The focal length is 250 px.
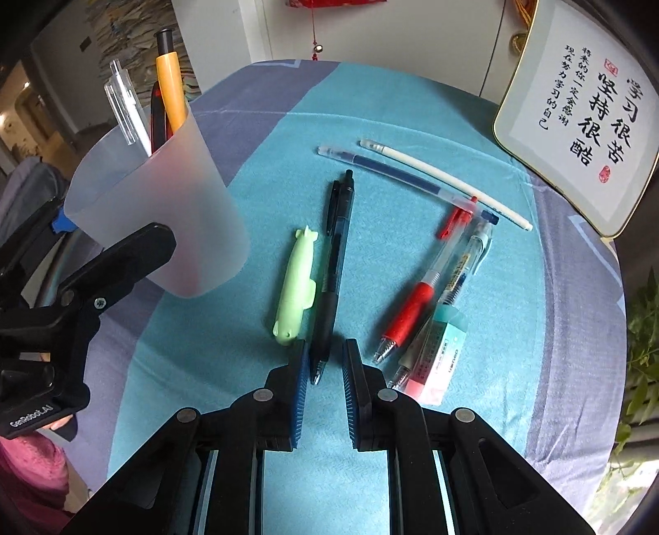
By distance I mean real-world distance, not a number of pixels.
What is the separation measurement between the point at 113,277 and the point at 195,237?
43mm

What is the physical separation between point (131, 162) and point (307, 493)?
19.9 centimetres

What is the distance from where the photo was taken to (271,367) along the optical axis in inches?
4.93

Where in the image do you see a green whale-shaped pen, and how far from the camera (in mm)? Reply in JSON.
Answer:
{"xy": [296, 288], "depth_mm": 133}

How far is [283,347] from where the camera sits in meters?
0.130

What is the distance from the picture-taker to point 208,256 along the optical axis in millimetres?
117

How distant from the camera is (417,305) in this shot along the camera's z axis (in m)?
0.126

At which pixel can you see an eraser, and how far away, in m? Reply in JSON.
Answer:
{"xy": [440, 349], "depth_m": 0.105}

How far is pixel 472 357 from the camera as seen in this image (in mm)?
122

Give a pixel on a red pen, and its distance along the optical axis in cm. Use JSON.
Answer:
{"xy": [420, 288], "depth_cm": 13.0}

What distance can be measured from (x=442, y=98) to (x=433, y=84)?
0.053 m

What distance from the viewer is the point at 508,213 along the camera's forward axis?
0.155 m

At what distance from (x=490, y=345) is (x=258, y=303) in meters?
0.138

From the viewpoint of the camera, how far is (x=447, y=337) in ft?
0.350

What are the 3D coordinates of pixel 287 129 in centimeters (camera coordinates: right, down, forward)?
(-3.7, -14.1, 20.4)

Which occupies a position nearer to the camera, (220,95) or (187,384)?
(187,384)

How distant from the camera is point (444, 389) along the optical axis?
10.8 cm

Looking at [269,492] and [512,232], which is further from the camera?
[512,232]

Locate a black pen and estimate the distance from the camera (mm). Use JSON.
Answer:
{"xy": [334, 268], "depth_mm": 141}

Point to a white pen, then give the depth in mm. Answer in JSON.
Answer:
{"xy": [457, 183], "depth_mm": 166}

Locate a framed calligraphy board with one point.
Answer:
(585, 115)

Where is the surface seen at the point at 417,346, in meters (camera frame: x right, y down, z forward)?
(0.045, 0.032, 0.117)

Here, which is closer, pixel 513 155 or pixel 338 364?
pixel 338 364
